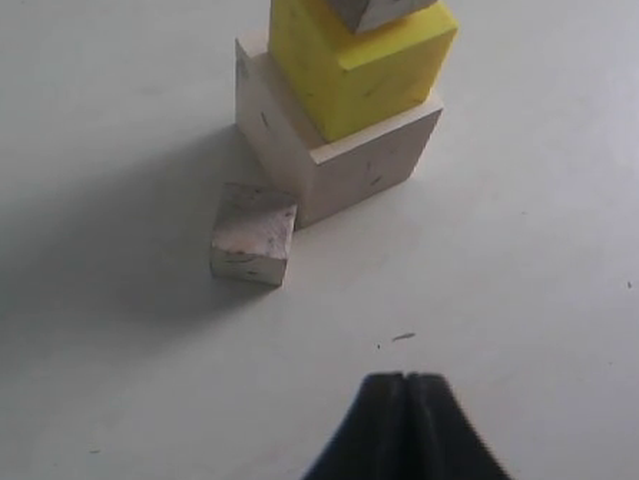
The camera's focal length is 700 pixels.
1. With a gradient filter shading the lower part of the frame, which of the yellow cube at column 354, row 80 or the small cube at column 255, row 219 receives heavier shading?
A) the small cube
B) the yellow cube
A
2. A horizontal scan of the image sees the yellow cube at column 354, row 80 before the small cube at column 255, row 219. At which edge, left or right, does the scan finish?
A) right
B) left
B
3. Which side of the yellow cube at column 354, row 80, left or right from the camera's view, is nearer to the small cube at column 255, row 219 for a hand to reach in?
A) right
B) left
B
